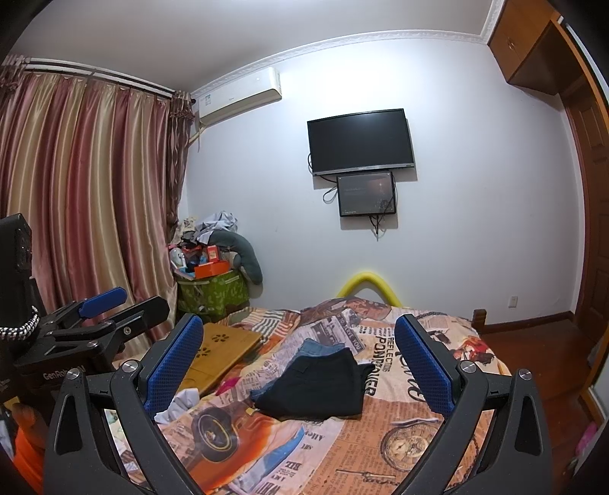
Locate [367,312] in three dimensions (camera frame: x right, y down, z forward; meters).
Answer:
(0.293, 0.248, 0.929)

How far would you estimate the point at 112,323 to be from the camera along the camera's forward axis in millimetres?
100

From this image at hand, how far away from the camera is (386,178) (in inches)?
57.97

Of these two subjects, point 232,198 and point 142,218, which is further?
point 232,198

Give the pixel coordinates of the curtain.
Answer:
(76,209)

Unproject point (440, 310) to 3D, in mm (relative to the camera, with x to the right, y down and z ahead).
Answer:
(1098, 445, 1526)

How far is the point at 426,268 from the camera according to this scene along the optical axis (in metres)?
1.532

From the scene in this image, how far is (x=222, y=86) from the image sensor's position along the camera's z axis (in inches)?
73.58

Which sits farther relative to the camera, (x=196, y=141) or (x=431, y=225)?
(x=196, y=141)

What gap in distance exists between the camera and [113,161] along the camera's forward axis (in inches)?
53.45

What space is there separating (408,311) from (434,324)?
0.528ft

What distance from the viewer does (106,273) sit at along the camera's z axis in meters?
1.254

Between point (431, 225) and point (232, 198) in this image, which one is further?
point (232, 198)

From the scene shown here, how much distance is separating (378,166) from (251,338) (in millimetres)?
1335

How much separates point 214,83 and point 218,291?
2081 millimetres

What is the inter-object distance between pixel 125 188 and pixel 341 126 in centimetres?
175.5

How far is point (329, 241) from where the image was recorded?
1.773 metres

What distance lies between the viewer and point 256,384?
601 millimetres

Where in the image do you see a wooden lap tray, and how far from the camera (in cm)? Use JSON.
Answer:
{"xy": [224, 346], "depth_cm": 91.3}
